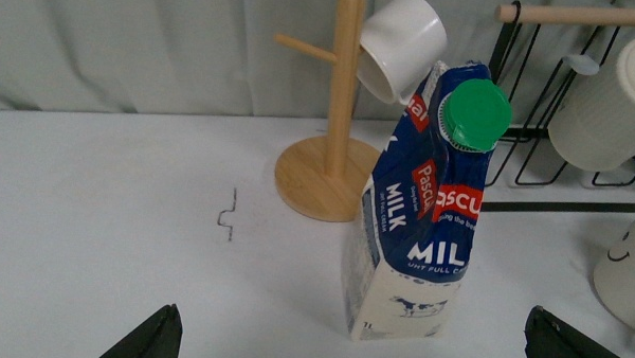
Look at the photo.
A person faces the camera. To push the wooden mug tree toward the green cap at pixel 477,110, which way should they slide it, their left or right? Format: JSON Answer: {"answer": "left"}
If the arm picks up objects in order from the right of the image to the left, which does it grab first, the wooden mug tree or the green cap at pixel 477,110? Format: JSON Answer: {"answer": "the green cap"}
